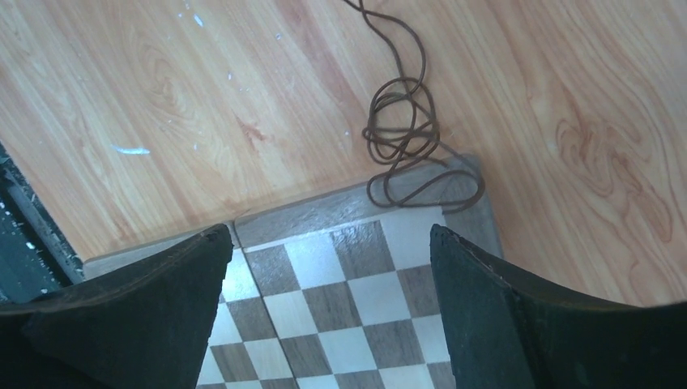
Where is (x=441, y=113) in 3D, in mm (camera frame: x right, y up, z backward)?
(56, 43, -190)

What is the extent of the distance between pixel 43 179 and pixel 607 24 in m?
0.393

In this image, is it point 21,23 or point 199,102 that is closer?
point 199,102

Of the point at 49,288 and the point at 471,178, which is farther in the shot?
the point at 49,288

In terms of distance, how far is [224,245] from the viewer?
14.4 centimetres

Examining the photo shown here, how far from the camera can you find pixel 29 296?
0.318 m

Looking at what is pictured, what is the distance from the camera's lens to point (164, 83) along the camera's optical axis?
0.754 feet

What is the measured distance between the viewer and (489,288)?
0.280 feet

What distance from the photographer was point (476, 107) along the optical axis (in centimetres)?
18.4

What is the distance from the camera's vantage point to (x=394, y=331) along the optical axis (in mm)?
203

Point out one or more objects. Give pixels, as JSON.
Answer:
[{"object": "coiled dark brown cable", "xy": [406, 134]}]

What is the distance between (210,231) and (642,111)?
0.672ft

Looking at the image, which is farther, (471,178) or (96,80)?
(96,80)

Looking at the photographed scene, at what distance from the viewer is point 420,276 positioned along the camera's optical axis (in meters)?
0.190

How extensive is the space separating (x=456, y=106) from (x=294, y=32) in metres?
0.101

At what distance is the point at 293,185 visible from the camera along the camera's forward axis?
0.224 m

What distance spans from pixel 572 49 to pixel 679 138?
66mm

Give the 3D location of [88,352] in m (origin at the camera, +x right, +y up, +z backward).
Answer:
(-0.049, -0.031, -0.068)
